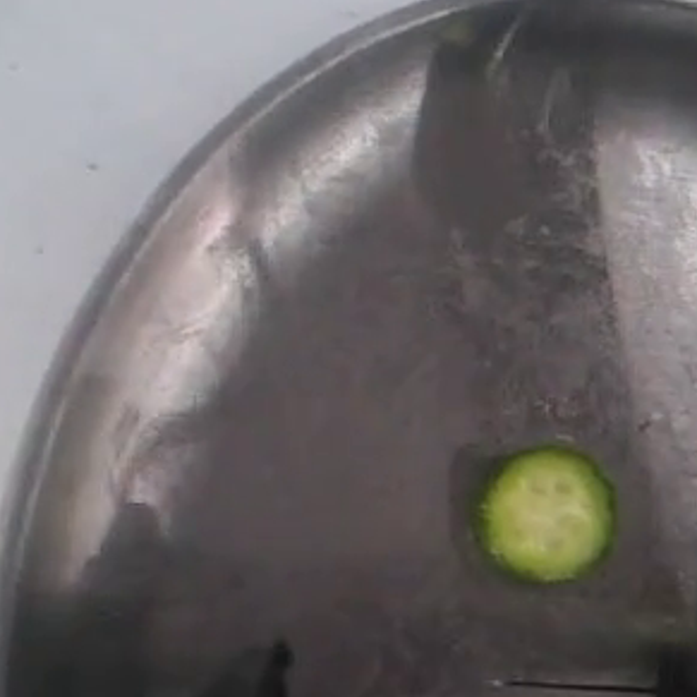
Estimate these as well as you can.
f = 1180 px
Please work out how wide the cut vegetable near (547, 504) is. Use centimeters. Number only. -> 2.3
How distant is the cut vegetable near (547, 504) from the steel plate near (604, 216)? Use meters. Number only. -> 0.067
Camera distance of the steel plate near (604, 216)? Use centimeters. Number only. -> 23.1
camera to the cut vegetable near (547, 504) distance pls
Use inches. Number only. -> 7.7
